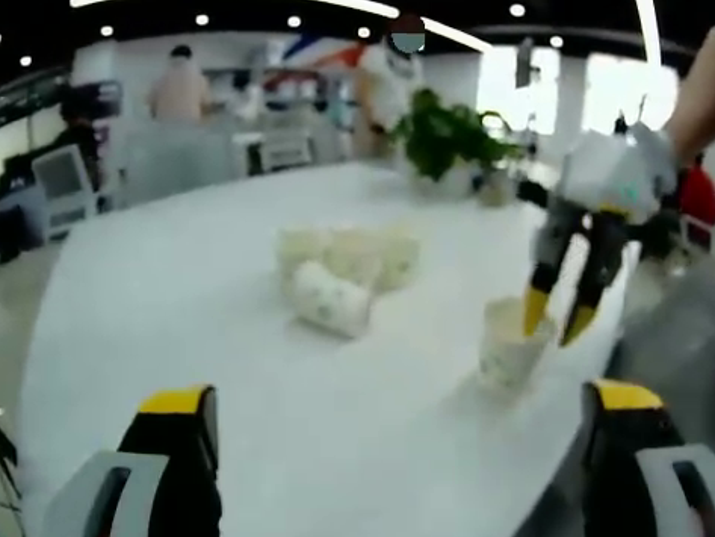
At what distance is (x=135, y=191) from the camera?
3.012ft

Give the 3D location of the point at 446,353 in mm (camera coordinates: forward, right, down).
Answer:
(351, 101, 98)

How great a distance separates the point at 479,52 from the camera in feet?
15.260

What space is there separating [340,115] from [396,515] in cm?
563.3

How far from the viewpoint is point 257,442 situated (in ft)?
0.811

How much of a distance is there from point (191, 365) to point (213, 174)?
94.1 centimetres

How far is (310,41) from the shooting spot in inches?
180.39

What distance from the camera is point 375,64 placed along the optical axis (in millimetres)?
1461

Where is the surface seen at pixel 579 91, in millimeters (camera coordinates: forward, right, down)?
(3740, 3588, -2880)

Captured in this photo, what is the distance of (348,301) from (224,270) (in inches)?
10.88

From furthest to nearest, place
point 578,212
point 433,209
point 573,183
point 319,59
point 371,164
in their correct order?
point 319,59
point 371,164
point 433,209
point 578,212
point 573,183

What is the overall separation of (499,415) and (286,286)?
11.77 inches

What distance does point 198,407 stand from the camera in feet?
0.280

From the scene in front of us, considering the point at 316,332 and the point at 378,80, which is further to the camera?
the point at 378,80

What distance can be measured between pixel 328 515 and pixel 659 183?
343 millimetres

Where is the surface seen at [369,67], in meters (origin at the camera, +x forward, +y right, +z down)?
(1.484, 0.044, -1.072)

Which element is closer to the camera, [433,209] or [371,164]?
[433,209]

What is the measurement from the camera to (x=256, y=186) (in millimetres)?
1045

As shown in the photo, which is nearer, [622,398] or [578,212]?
[622,398]

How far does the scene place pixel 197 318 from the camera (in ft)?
1.316

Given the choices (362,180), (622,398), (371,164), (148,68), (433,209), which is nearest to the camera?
(622,398)

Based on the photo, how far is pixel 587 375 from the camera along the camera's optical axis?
0.291 metres

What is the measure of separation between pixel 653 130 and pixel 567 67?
5.836m
